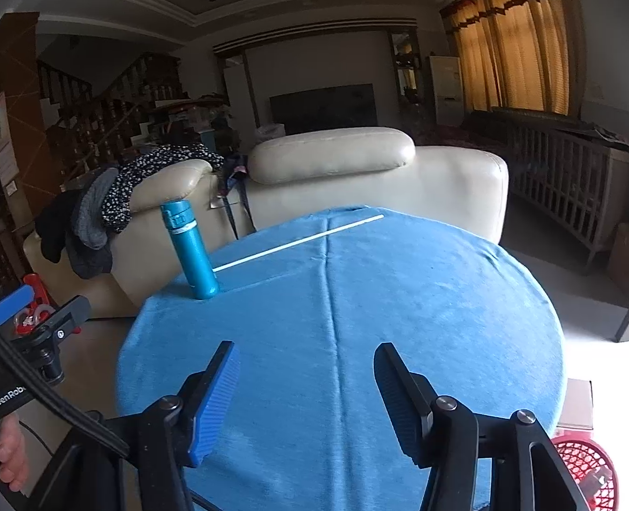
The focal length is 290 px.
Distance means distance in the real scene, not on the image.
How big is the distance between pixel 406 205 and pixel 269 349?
650mm

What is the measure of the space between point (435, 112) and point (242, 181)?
13.829ft

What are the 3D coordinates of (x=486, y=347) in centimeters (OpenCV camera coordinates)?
(26.7, 13.8, 37.1)

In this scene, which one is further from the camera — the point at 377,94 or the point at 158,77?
the point at 377,94

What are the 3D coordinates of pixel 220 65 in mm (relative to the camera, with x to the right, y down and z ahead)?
(-1547, -3246, 3907)

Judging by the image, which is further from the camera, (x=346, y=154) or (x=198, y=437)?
(x=346, y=154)

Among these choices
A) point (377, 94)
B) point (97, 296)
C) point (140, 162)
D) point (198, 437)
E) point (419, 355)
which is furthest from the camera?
point (377, 94)

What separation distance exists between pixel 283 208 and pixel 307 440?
2.416ft

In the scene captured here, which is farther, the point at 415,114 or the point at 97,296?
the point at 415,114

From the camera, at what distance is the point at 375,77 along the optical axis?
3968mm

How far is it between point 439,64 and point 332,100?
1870mm

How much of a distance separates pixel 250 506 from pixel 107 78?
205.91 inches

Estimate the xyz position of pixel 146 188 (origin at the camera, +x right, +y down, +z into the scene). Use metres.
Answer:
(-0.603, -0.250, 0.893)

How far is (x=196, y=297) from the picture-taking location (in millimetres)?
600

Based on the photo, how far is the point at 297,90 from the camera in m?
4.147

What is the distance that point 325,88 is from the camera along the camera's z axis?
13.247 ft

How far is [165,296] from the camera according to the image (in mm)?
623

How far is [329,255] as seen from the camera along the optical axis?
684 millimetres

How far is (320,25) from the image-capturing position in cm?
352.6

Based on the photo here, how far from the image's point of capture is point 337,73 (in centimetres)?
398.6

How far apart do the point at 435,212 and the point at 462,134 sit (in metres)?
3.309

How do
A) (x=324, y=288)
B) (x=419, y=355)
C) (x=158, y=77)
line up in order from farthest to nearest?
(x=158, y=77)
(x=324, y=288)
(x=419, y=355)

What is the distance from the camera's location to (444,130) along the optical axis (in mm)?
3607
